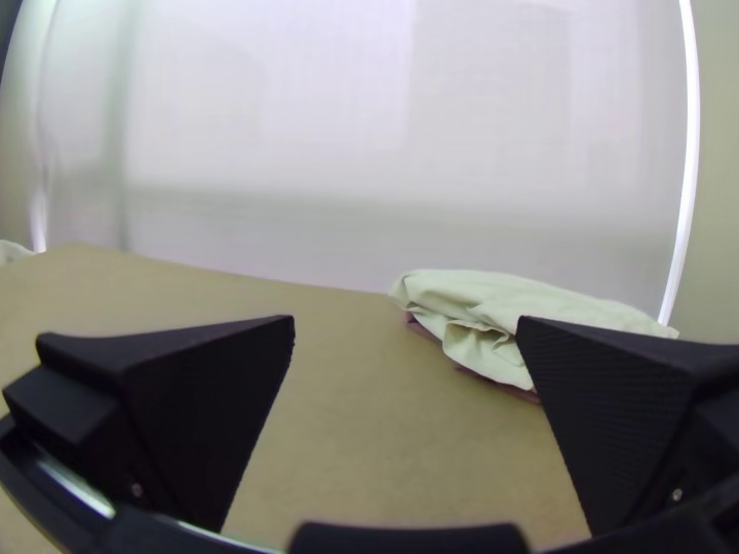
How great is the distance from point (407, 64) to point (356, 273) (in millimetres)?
402

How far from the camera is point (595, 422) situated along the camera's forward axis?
61mm

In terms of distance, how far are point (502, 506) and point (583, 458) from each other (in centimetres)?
17.2

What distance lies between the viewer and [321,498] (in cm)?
20.2

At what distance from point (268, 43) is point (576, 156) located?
0.642 m

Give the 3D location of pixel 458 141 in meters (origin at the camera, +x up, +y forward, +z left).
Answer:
(0.238, 0.572, -0.154)

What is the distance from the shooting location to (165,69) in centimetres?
62.0

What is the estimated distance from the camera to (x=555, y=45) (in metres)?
0.481

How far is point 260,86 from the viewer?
23.69 inches

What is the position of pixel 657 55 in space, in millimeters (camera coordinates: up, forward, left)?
(445, 432, -588)

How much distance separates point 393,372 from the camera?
14.28 inches

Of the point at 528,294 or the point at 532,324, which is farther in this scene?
the point at 528,294

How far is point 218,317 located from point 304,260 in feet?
0.863

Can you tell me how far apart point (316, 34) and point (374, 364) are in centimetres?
59.1

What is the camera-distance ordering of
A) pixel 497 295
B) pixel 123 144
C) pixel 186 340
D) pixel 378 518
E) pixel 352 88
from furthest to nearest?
1. pixel 123 144
2. pixel 352 88
3. pixel 497 295
4. pixel 378 518
5. pixel 186 340

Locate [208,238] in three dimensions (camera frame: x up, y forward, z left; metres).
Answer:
(0.075, 0.714, 0.354)

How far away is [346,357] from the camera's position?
387 millimetres

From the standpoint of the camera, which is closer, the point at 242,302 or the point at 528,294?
the point at 528,294

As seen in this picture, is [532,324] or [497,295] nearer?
[532,324]

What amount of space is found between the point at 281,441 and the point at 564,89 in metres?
0.680

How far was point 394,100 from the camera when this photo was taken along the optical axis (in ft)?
1.870

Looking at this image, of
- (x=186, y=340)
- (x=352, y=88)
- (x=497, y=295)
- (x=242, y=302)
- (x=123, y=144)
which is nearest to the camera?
(x=186, y=340)

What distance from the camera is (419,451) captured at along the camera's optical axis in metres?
0.251
